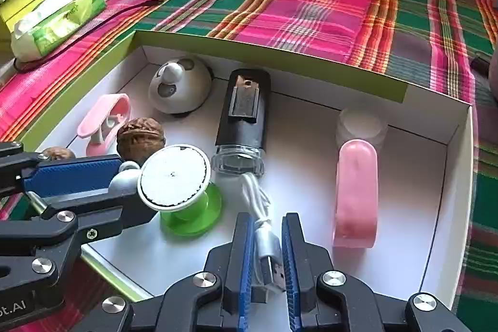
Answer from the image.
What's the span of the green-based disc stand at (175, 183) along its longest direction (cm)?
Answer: 4.4 cm
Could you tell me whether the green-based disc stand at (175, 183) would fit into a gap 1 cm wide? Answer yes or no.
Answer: no
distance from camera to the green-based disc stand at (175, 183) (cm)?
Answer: 11.9 cm
